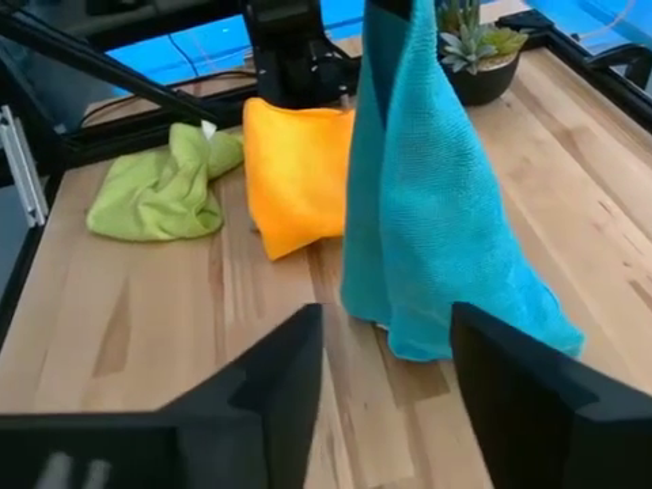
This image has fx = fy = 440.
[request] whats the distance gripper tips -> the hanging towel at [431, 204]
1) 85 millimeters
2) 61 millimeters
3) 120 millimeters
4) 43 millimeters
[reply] 3
